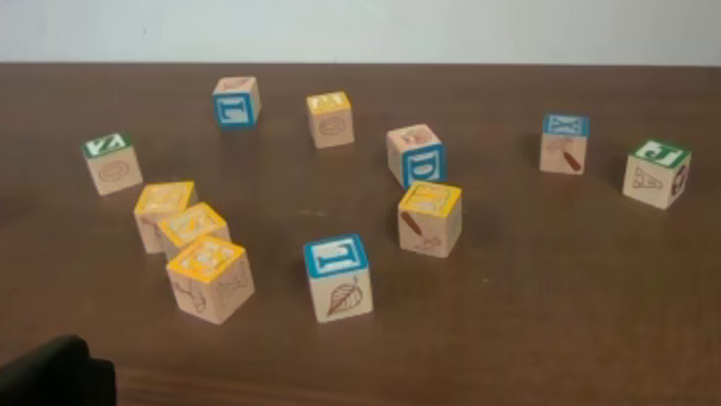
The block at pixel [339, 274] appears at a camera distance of 325 mm.
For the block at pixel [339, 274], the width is 30 mm.
